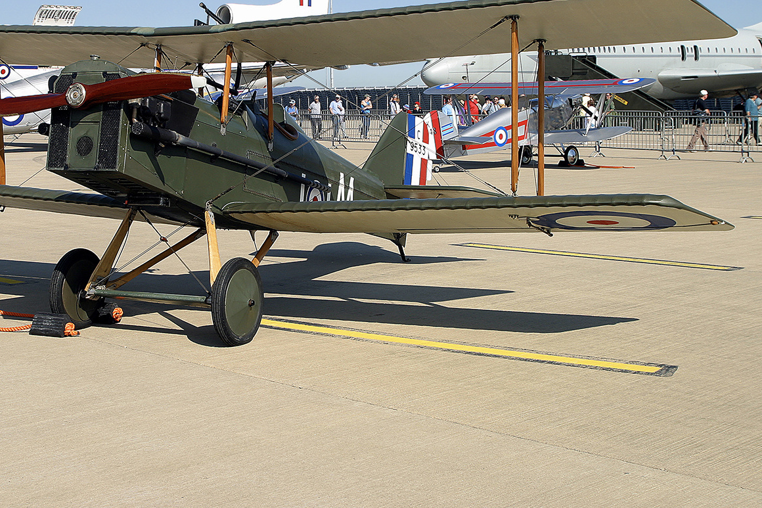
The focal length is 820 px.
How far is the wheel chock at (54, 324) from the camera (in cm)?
632.0
